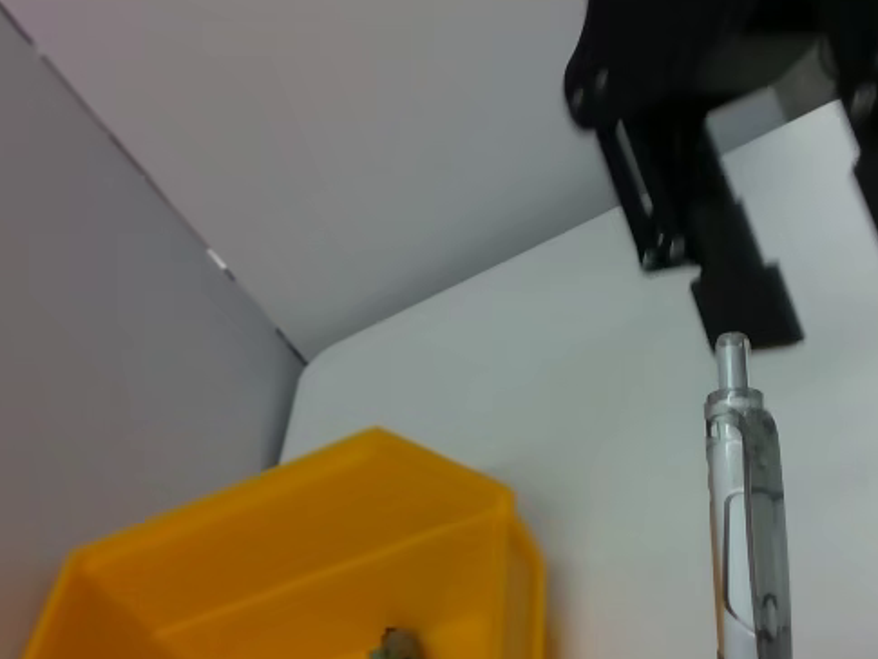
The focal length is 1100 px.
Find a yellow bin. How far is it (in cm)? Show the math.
Pixel: (259, 612)
Endpoints: (38, 620), (547, 620)
Apparent span = 547 − 38 = 509 px
Actual span ≈ 23.6 cm
Distance from the camera = focal length × actual span / apparent span = 1100 × 23.6 / 509 = 51.0 cm
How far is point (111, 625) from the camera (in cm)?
54.2
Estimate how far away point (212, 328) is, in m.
0.77
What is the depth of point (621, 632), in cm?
49.1
